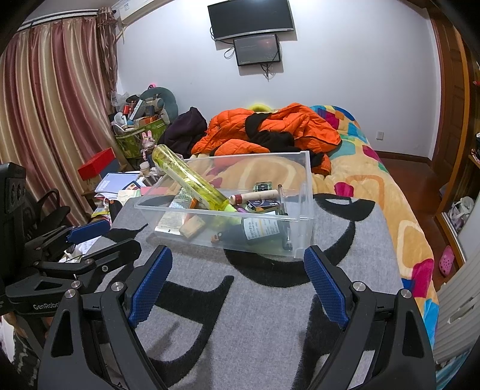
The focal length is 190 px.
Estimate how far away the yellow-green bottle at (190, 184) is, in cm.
29.0
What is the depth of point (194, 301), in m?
0.198
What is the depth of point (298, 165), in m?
0.300
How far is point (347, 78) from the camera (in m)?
1.211
